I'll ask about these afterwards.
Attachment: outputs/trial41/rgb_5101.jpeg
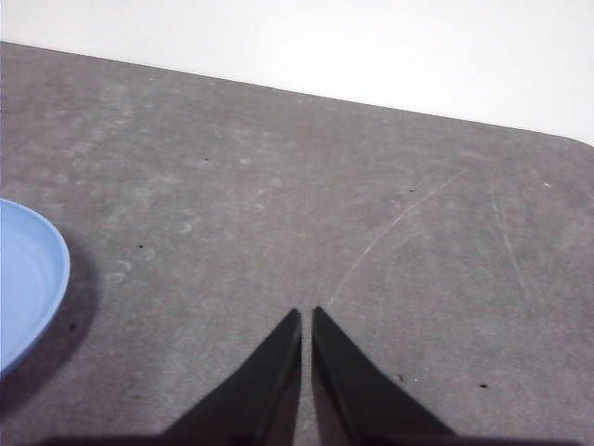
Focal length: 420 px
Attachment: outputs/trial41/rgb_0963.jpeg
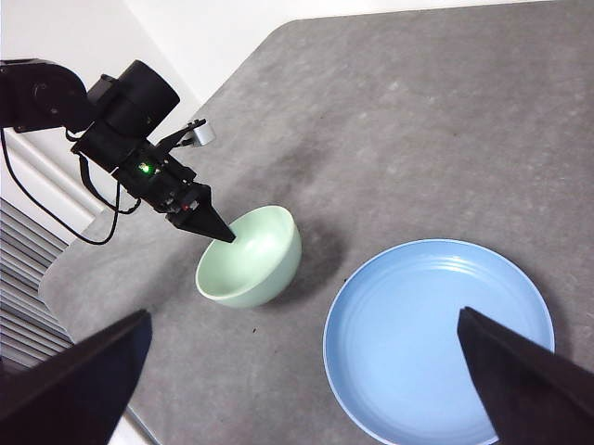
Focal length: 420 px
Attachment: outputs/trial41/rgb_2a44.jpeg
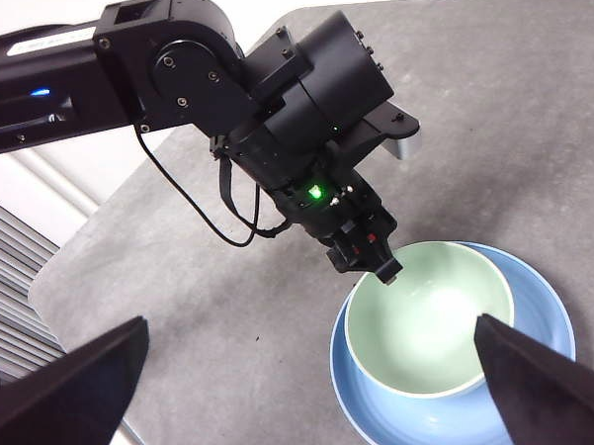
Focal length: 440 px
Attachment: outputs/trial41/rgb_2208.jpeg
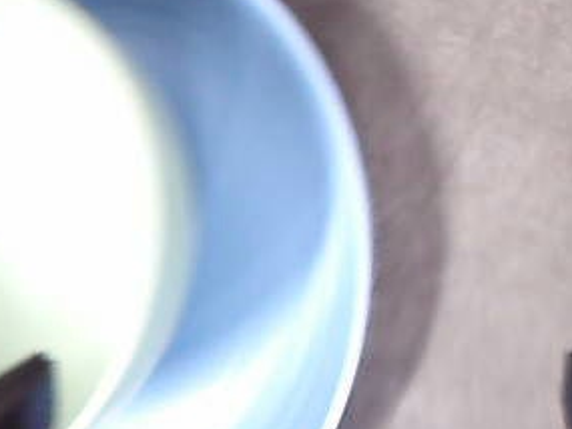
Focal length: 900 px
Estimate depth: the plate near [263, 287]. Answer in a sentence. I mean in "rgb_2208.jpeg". The depth is 23.9 centimeters.
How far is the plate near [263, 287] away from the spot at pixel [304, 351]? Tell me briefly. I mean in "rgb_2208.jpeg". Just about 2.0 centimeters.
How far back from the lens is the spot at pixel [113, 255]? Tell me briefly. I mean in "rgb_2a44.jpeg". Looks like 70.8 centimeters.
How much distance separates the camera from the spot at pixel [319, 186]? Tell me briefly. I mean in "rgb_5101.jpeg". Roughly 44.0 centimeters.
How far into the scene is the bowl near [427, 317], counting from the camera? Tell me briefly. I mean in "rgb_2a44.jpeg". Estimated at 40.5 centimeters.
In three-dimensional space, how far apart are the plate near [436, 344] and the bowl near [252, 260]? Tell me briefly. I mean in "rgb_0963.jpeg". Around 24.8 centimeters.
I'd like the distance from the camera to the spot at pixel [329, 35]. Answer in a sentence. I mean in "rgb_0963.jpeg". That's 85.3 centimeters.
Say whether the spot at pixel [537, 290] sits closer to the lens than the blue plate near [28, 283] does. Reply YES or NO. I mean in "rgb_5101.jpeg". NO
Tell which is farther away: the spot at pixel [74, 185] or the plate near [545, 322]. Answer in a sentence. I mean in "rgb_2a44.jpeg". It would be the spot at pixel [74, 185].
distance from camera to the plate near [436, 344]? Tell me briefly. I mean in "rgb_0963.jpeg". Looks like 38.5 centimeters.
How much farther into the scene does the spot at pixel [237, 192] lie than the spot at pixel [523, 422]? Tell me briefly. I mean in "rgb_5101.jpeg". About 15.7 centimeters further away.
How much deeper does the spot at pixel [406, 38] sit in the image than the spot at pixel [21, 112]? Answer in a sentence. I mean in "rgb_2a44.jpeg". The gap is 46.1 centimeters.
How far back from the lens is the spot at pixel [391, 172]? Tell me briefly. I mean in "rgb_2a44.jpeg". 55.0 centimeters, roughly.
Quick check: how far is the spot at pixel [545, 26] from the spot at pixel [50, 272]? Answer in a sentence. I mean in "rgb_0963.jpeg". My estimate is 89.1 centimeters.
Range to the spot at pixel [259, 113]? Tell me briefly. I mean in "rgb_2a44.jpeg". Depth: 27.5 centimeters.
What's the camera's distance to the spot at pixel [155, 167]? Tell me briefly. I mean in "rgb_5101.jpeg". Looks like 41.3 centimeters.
